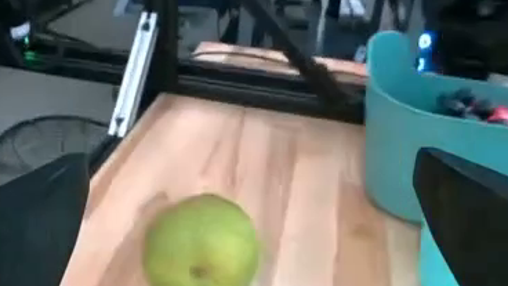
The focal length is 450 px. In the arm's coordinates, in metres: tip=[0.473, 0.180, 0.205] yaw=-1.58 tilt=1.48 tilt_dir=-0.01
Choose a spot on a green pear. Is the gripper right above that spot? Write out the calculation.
Green pear: pixel (202, 249)
Going straight down, the gripper lands: below the image
Error right in the image: about -0.022 m
Error up in the image: about 0.125 m
Image right, in the arm's axes = (cos(yaw), sin(yaw)) = (cos(-1.58), sin(-1.58)) = (-0.009, -1.000)
Image up, in the arm's axes = (-sin(yaw), cos(yaw)) = (1.000, -0.009)
Move = error right * image right + error up * image up = -0.022 * (-0.009, -1.000) + 0.125 * (1.000, -0.009) = (0.125, 0.021) m
Target = tip + move = (0.473, 0.180) + (0.125, 0.021) = (0.598, 0.201) m
Length of the move = sqrt(0.125^2 + 0.021^2) = 0.127 m
Lined up (within 0.02 m)? 0.127 >= 0.02, so no
